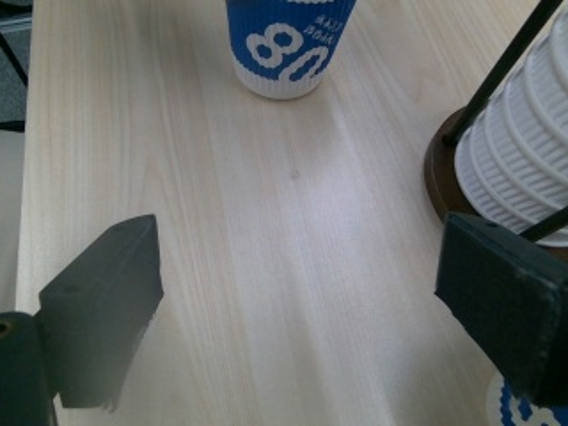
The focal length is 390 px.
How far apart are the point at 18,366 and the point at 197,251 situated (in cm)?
14.4

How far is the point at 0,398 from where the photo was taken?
0.047 m

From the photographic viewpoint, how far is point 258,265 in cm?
19.5

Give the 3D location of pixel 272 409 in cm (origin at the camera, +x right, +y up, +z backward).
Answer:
(-0.5, -8.6, -16.8)

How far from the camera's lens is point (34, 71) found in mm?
241

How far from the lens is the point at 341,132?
23.1cm

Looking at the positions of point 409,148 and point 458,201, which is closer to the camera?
point 458,201

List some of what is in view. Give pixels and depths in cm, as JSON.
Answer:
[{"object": "held cup", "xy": [290, 45], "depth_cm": 19.3}]

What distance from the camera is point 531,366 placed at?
7.1cm

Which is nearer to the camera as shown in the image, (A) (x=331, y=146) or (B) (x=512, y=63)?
(B) (x=512, y=63)

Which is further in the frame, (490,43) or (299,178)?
(490,43)

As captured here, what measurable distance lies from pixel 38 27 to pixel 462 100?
0.289m

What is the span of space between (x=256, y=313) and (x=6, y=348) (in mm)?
135

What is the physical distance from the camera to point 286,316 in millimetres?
185

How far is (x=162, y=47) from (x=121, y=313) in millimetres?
228

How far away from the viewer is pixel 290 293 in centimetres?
19.0

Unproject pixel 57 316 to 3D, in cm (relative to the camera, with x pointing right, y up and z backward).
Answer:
(-3.8, -1.7, -6.3)

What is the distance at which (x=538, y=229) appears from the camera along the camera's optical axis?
0.541 ft
